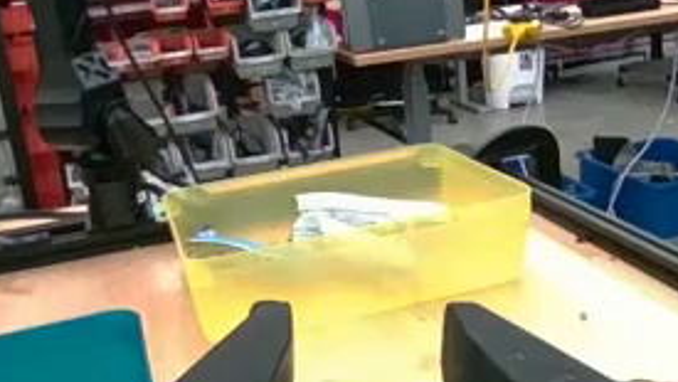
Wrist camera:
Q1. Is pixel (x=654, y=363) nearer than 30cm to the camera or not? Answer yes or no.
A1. no

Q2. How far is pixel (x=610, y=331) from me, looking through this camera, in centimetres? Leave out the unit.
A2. 51.7

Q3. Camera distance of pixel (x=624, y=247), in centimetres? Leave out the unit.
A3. 63.2

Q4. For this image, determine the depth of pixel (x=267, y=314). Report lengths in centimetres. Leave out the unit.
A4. 10.0

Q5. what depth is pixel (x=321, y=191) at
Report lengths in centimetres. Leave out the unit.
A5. 69.1

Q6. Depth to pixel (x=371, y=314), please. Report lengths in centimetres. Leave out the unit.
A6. 56.1

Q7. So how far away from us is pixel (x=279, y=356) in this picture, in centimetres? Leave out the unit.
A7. 8.7

